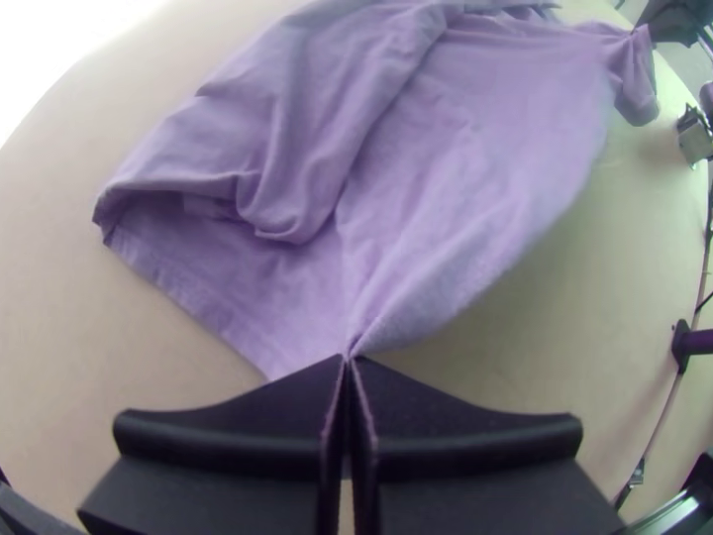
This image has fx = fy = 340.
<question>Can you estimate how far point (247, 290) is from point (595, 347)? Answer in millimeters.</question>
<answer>283 millimeters</answer>
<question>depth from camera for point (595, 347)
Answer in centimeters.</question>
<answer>23.6 centimeters</answer>
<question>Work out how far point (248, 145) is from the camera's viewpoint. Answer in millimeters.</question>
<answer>212 millimeters</answer>
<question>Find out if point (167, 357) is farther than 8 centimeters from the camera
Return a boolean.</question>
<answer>true</answer>
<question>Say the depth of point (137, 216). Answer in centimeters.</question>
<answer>21.1 centimeters</answer>
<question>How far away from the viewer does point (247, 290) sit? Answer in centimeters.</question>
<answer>21.2 centimeters</answer>
